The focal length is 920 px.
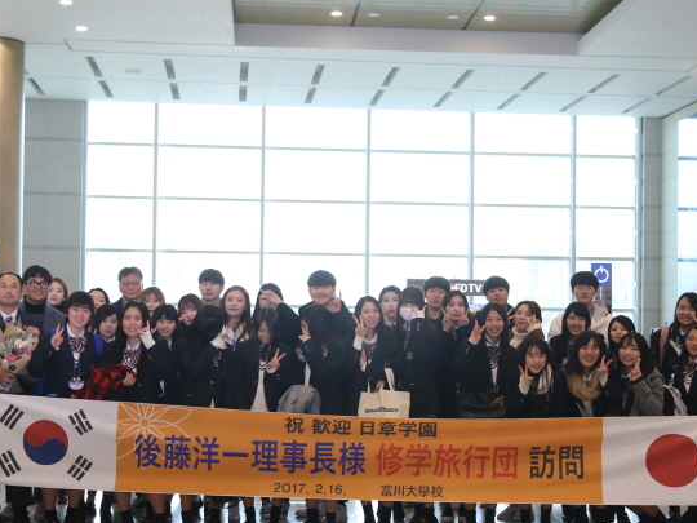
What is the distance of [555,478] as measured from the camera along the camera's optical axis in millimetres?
5633

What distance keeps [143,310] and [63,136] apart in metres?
16.1

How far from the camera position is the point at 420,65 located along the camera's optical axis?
58.3 ft

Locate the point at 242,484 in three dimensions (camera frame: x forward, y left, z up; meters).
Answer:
(5.66, 0.66, -1.39)

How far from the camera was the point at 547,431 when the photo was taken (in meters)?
5.68

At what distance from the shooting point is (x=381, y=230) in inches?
837

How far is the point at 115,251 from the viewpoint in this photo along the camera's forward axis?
2127cm

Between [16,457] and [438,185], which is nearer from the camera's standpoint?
[16,457]

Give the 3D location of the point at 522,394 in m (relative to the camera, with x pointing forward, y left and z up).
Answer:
(5.99, -1.15, -0.88)

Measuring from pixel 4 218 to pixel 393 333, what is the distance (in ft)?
39.1

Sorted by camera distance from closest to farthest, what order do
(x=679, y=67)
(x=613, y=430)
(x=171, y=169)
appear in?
(x=613, y=430), (x=679, y=67), (x=171, y=169)

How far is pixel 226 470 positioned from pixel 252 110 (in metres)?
16.4

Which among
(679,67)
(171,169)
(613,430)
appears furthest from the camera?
(171,169)

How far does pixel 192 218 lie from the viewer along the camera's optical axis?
21.2 metres

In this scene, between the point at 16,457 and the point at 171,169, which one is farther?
the point at 171,169

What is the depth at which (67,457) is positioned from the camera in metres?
5.68

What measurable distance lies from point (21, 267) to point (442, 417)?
15129mm

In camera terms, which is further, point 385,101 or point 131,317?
point 385,101

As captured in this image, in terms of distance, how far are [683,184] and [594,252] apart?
2581 mm

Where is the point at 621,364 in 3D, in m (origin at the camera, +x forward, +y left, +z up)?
(5.99, -1.80, -0.68)

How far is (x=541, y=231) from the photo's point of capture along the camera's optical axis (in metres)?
21.7

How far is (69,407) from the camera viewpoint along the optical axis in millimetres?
5718

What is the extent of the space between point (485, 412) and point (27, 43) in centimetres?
1379
